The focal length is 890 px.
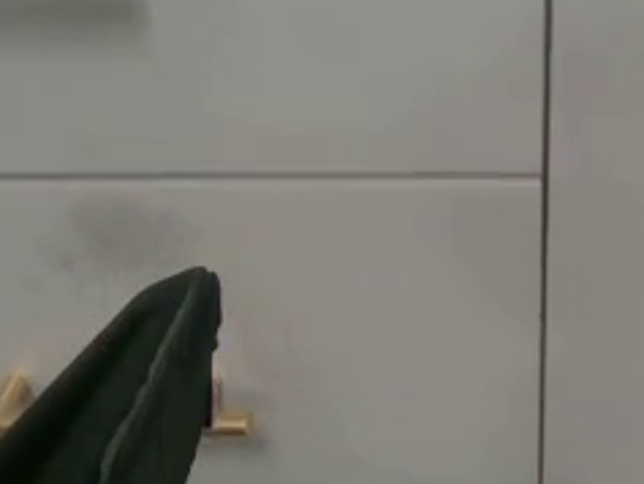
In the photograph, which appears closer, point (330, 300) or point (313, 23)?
point (313, 23)

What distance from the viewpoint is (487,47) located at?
0.308 meters

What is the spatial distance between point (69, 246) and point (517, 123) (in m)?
0.196

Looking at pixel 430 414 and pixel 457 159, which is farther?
pixel 430 414

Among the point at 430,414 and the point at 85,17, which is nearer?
the point at 85,17

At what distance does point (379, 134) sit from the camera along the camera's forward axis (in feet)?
1.110

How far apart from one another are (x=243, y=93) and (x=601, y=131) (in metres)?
0.131

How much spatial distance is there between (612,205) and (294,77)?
13.1cm

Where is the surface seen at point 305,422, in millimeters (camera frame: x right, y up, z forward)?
(-8, -93, 460)

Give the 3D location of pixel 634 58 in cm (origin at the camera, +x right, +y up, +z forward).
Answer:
(10.8, 6.4, 30.1)

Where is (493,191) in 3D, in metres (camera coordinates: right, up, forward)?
(0.067, 0.020, 0.346)

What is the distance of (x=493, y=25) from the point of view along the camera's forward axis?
302mm

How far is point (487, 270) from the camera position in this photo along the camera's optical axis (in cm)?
37.3

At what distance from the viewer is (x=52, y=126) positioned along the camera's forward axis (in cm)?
36.0

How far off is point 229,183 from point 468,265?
0.102 m

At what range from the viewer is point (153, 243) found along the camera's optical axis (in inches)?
15.44

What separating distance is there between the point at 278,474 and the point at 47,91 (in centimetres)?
24.1

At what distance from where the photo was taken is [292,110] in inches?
13.30

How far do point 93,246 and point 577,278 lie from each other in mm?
204

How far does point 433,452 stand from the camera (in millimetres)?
462

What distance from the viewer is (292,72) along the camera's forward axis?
32.8cm
